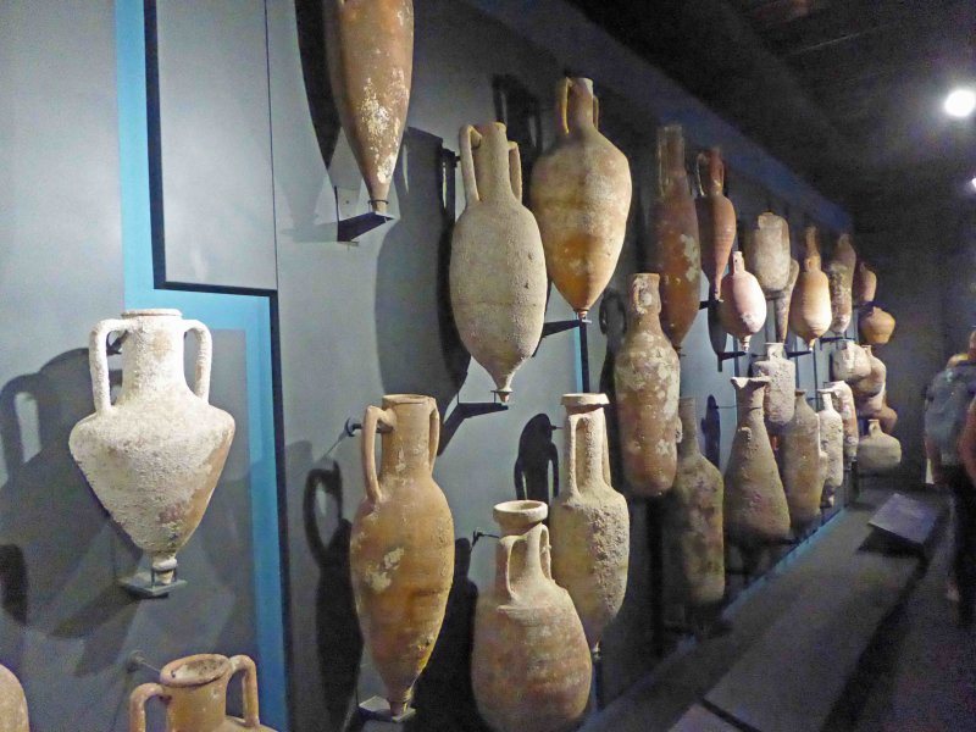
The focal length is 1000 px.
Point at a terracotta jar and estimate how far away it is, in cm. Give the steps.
Pixel: (400, 543)
Opposite edges: (398, 714), (403, 394)
Size in pixels = √((403 − 398)² + (714 − 394)²) = 320 px
Physical size ≈ 94.0 cm
Distance = focal length × physical size / size in pixels = 1000 × 94.0 / 320 = 293.8 cm
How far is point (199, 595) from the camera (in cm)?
273.5
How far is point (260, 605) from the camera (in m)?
2.862
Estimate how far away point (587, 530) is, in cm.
362.7
